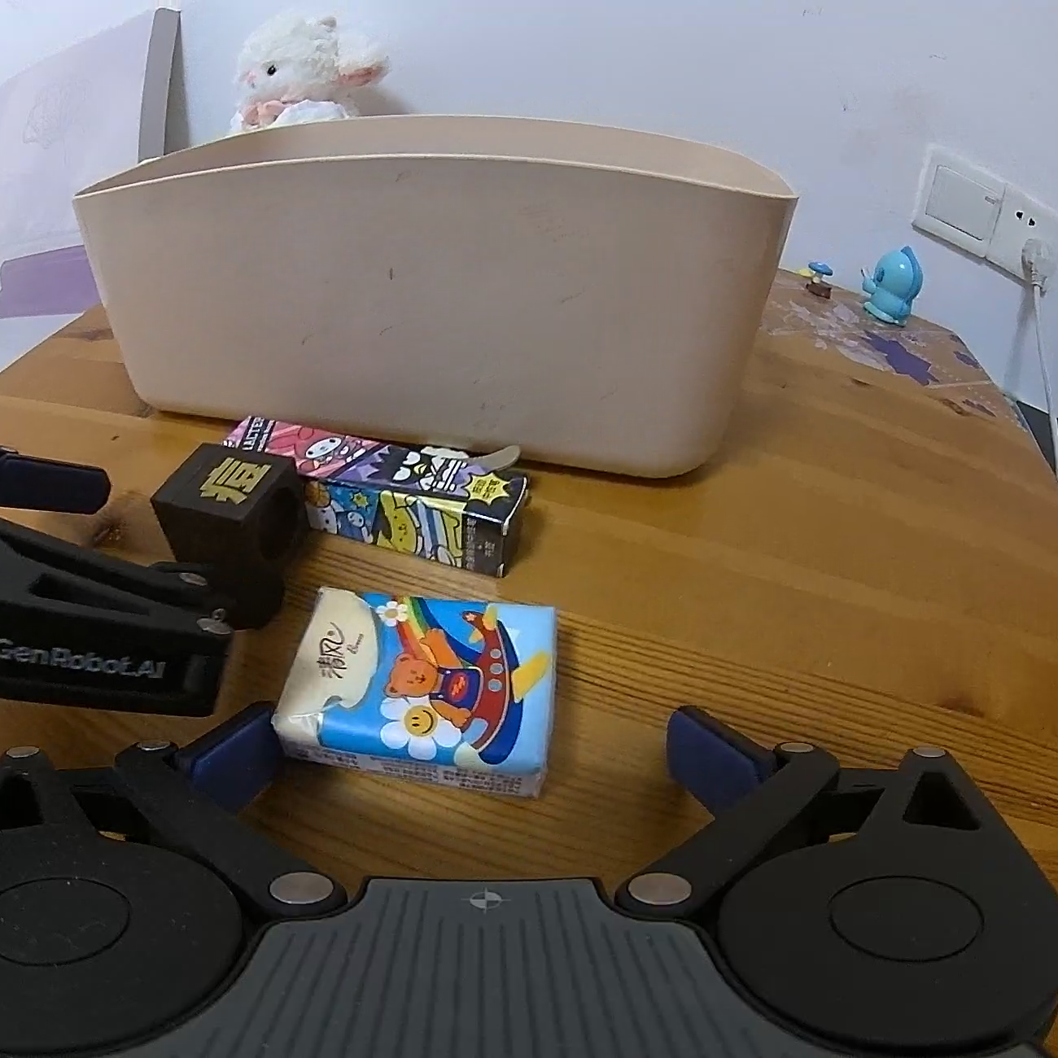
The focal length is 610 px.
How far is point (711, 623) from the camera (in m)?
0.187
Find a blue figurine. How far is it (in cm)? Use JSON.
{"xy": [893, 284], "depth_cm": 39.3}
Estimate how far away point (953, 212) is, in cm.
36.8
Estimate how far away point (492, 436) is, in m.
0.223
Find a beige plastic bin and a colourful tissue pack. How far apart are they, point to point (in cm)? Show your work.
Beige plastic bin: pixel (549, 288), depth ≈ 17.1 cm
Colourful tissue pack: pixel (400, 684), depth ≈ 14.2 cm
Difference in the image plane ≈ 12.0 cm
Depth difference = 17.1 − 14.2 = 2.9 cm
Distance = √(difference in the image plane² + depth difference²) = √(12.0² + 2.9²) = 12.3 cm
